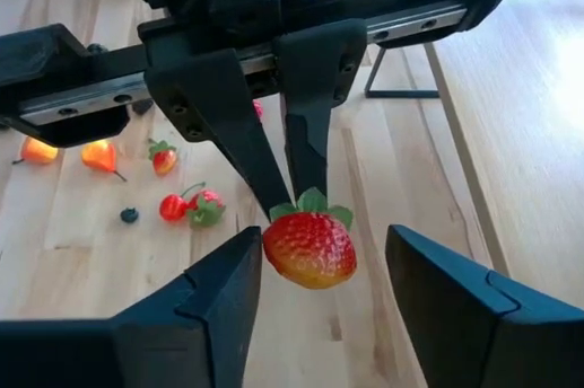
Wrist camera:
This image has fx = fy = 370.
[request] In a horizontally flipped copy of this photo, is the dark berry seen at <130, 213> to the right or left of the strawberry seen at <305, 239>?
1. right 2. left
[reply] 1
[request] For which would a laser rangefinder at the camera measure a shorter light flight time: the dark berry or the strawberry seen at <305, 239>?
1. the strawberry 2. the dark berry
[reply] 1
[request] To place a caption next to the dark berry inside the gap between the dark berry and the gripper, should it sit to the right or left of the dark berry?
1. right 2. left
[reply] 1
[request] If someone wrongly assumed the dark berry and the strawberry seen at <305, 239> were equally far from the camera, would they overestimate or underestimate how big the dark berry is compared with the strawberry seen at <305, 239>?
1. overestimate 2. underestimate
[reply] 2
